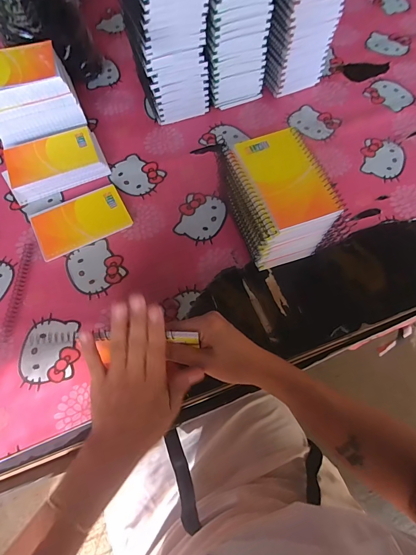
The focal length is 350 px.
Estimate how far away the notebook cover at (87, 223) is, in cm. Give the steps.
Edge pixels: (36, 240), (124, 202)
Actual size ≈ 13.8 cm
Apparent size = √((124 - 36)² + (240 - 202)²) = 96 px
Depth = focal length × actual size / apparent size = 350 × 13.8 / 96 = 50.3 cm
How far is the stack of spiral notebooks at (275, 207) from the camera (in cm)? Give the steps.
Edge pixels: (255, 137), (303, 258)
Actual size ≈ 16.8 cm
Apparent size = √((303 - 255)² + (258 - 137)²) = 130 px
Depth = focal length × actual size / apparent size = 350 × 16.8 / 130 = 45.2 cm
